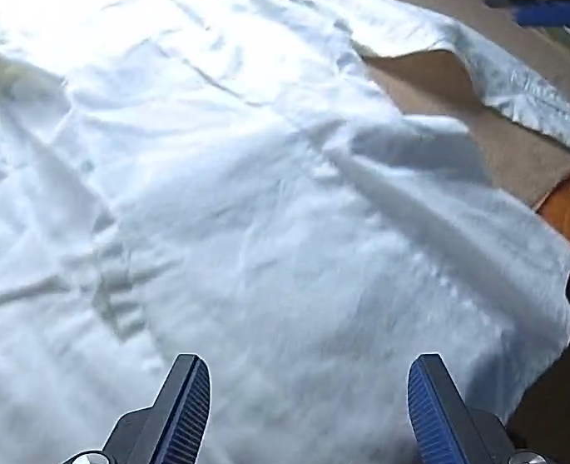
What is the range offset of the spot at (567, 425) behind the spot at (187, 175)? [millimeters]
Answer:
It's 428 mm farther away.
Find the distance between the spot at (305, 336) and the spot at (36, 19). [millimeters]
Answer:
I get 287 mm.
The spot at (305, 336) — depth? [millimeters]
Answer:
The spot at (305, 336) sits about 206 mm away.
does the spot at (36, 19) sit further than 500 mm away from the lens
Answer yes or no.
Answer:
No.
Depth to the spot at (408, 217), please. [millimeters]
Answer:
That's 255 mm.
